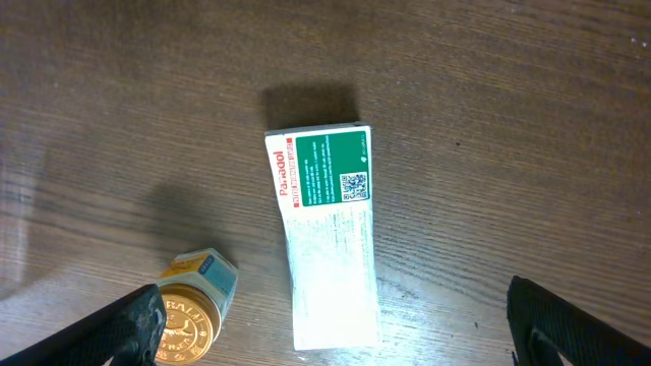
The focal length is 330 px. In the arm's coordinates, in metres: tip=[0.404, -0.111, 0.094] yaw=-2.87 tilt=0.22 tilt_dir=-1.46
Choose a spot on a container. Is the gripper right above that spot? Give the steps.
Container: pixel (197, 283)
Spot straight below the gripper: (317, 222)
Gap right in the image ~ -0.059 m
Gap up in the image ~ -0.030 m
Image right, in the arm's axes = (cos(yaw), sin(yaw)) = (cos(-2.87), sin(-2.87)) = (-0.963, -0.268)
Image up, in the arm's axes = (-sin(yaw), cos(yaw)) = (0.268, -0.963)
Move = gap right * image right + gap up * image up = -0.059 * (-0.963, -0.268) + (-0.030) * (0.268, -0.963) = (0.049, 0.045) m
Target = tip + move = (0.404, -0.111) + (0.049, 0.045) = (0.453, -0.066) m
Distance to move = sqrt(0.049**2 + 0.045**2) = 0.067 m
Lined up (within 0.02 m)? 0.067 >= 0.02, so no
